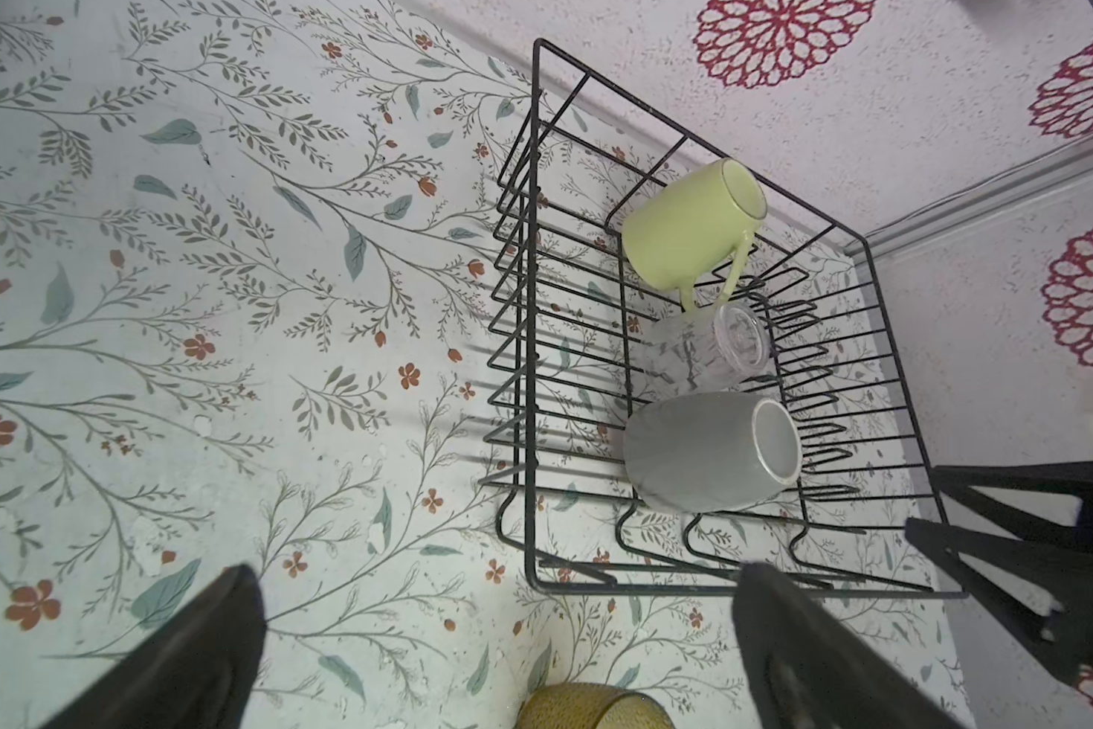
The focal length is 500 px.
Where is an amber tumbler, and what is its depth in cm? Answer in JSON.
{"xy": [595, 723], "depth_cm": 25.8}
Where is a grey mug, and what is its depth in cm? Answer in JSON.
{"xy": [707, 454], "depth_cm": 34.2}
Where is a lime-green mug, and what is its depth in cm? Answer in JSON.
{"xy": [688, 225], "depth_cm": 41.7}
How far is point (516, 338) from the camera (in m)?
0.38
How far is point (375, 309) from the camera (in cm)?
34.4
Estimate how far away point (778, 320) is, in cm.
57.8
